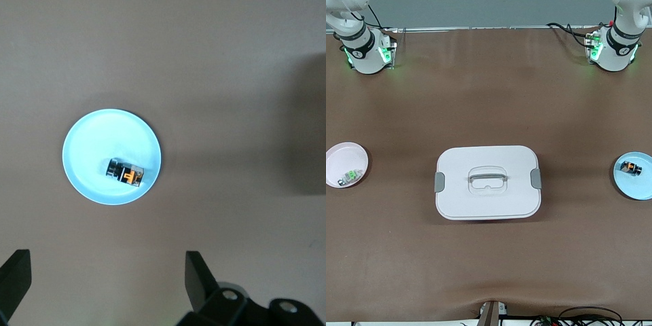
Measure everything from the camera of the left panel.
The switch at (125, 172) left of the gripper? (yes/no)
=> no
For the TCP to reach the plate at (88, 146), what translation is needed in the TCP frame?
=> 5.8 cm left, then 7.0 cm up, then 34.4 cm forward
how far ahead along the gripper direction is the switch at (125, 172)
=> 31.4 cm
